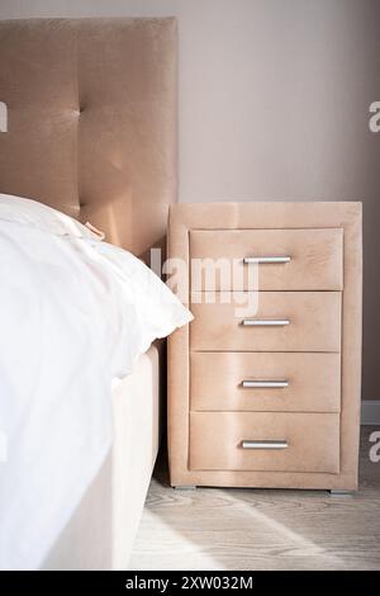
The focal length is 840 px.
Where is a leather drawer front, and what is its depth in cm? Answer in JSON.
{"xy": [260, 368], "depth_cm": 196.4}
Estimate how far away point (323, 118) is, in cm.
242.9
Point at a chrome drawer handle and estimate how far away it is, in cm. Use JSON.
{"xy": [265, 444], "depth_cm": 195.2}
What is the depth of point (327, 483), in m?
1.955
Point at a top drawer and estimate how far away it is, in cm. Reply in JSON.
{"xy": [267, 244], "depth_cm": 195.5}
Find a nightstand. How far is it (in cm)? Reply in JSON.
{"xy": [266, 346], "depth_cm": 196.1}
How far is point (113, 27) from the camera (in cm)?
225.3
